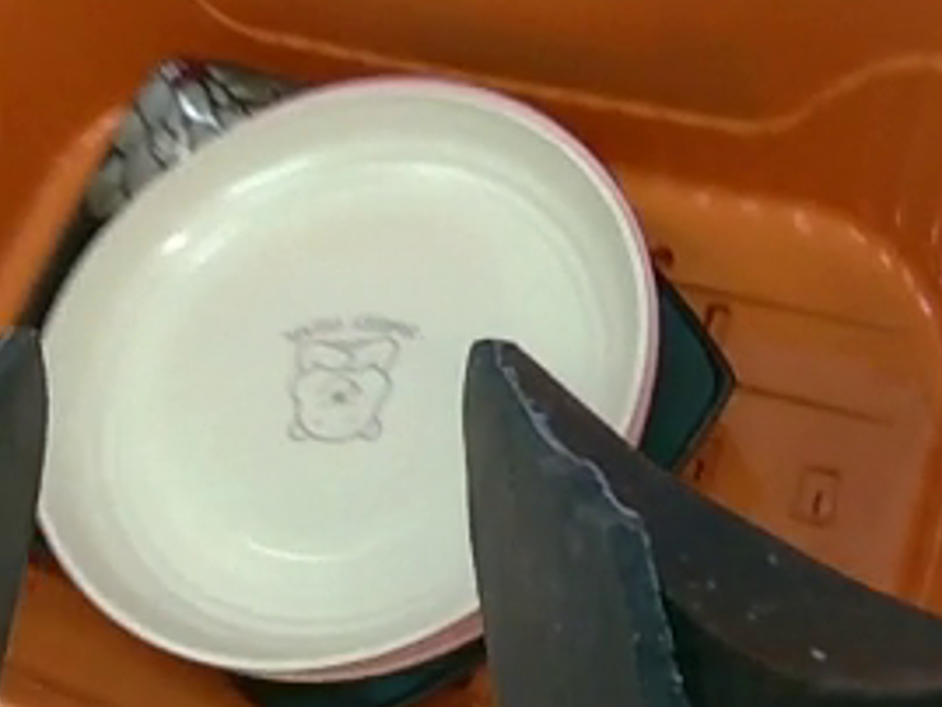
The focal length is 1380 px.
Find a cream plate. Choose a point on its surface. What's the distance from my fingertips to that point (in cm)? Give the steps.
Where the fingertips would meet: at (251, 373), depth ≈ 14.9 cm
Cream plate: at (257, 341), depth ≈ 44.8 cm
Forward = object depth − fingertip depth = 44.8 − 14.9 = 29.9 cm
Right of the fingertips ≈ -1.1 cm
Down from the fingertips ≈ 2.3 cm
Distance = √(forward² + right² + down²) = √(29.9² + (-1.1)² + 2.3²) = 30.0 cm
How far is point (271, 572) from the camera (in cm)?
39.9
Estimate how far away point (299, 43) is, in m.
0.521
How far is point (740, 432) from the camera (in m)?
0.443
